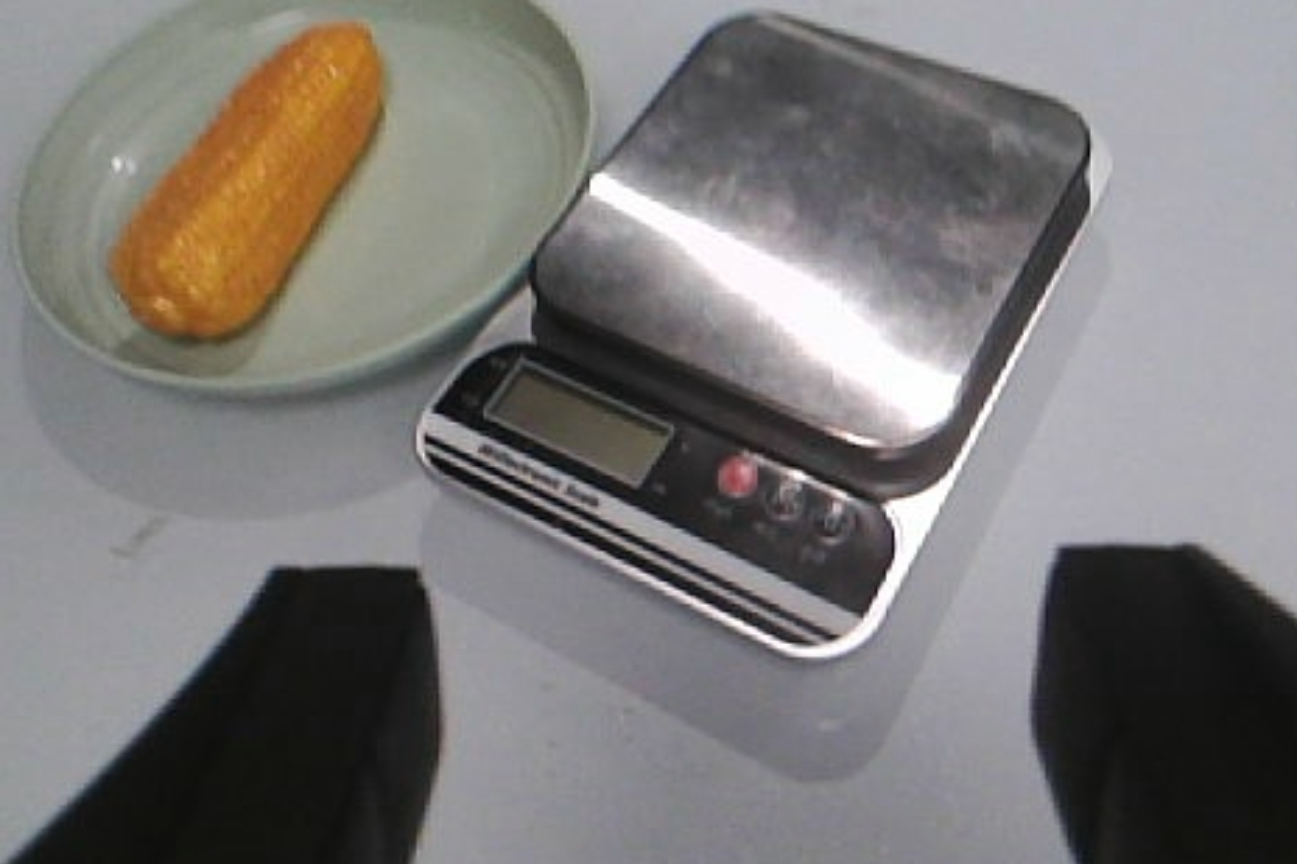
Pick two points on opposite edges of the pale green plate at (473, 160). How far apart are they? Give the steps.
Actual size ≈ 19.3 cm
Opposite edges: (21, 273), (586, 85)
Apparent size = √((586 − 21)² + (273 − 85)²) = 595 px
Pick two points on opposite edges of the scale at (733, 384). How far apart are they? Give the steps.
Actual size ≈ 14.0 cm
Opposite edges: (575, 201), (988, 413)
Apparent size = √((988 − 575)² + (413 − 201)²) = 464 px
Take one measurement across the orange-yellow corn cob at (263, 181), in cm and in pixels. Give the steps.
Actual size ≈ 4.5 cm
Opposite edges: (198, 138), (317, 217)
Apparent size = √((317 − 198)² + (217 − 138)²) = 143 px
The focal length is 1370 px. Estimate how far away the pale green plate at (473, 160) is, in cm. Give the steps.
Distance = focal length × actual size ÷ apparent size = 1370 × 19.3 ÷ 595 = 44.4 cm
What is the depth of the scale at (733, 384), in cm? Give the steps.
Distance = focal length × actual size ÷ apparent size = 1370 × 14.0 ÷ 464 = 41.3 cm
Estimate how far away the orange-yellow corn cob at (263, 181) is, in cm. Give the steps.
Distance = focal length × actual size ÷ apparent size = 1370 × 4.5 ÷ 143 = 43.1 cm
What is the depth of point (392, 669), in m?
0.100
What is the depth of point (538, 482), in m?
0.380
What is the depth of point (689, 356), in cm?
38.5
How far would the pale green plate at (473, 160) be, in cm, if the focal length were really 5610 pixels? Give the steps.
Distance = focal length × actual size ÷ apparent size = 5610 × 19.3 ÷ 595 = 182.0 cm
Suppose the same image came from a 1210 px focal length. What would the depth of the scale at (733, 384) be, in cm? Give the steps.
Distance = focal length × actual size ÷ apparent size = 1210 × 14.0 ÷ 464 = 36.5 cm
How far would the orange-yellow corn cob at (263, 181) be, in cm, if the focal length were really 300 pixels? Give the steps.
Distance = focal length × actual size ÷ apparent size = 300 × 4.5 ÷ 143 = 9.4 cm
